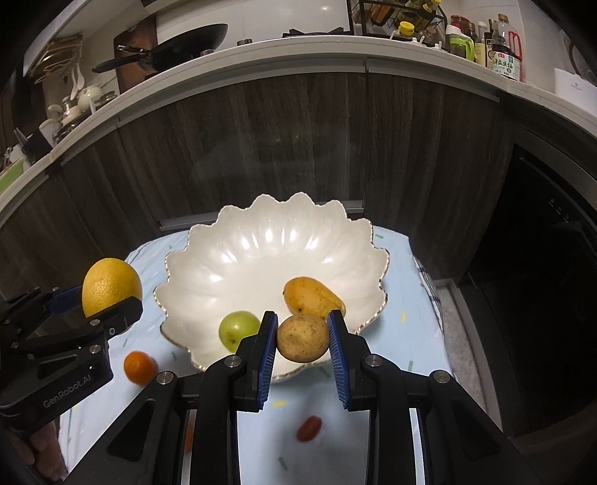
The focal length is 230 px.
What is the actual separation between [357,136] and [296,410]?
1.595 feet

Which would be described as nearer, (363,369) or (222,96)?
(363,369)

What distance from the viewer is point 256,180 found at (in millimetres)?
508

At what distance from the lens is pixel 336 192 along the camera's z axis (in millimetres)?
529

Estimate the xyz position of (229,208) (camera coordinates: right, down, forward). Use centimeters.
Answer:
(-11.6, -7.8, 35.0)

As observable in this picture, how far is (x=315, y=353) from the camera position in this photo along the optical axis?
0.103m

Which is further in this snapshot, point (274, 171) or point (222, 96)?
point (274, 171)

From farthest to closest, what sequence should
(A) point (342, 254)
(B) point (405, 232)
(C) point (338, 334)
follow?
(B) point (405, 232) > (A) point (342, 254) > (C) point (338, 334)

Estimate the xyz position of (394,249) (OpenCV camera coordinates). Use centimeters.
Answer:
(14.1, -1.2, 33.1)

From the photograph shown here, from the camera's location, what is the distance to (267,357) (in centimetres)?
8.2

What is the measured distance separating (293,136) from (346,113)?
4.76 inches

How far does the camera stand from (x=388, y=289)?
0.942 ft

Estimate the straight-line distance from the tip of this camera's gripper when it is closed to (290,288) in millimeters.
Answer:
136

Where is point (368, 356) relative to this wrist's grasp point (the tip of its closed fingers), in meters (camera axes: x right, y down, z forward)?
(0.023, 0.000, -0.054)

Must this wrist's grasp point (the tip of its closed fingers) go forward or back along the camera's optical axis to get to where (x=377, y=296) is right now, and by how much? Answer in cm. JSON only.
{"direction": "forward", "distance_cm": 9.4}

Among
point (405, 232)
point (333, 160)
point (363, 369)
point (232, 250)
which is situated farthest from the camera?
point (405, 232)

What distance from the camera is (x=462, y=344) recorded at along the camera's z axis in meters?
0.644

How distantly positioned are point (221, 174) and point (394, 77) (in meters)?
0.439

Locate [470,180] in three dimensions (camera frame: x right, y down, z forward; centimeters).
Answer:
(45.0, -20.4, 46.7)

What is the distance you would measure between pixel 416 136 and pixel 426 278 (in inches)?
12.79

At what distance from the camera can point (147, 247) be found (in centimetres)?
40.9

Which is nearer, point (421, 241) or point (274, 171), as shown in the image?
point (274, 171)

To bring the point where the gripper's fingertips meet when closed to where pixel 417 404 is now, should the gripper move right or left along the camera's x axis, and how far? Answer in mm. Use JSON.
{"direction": "right", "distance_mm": 37}

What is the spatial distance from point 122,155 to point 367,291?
2.122 feet

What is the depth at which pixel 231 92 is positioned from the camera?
1.178 ft

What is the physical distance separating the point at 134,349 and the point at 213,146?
0.428 metres

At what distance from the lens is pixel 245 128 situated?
418mm
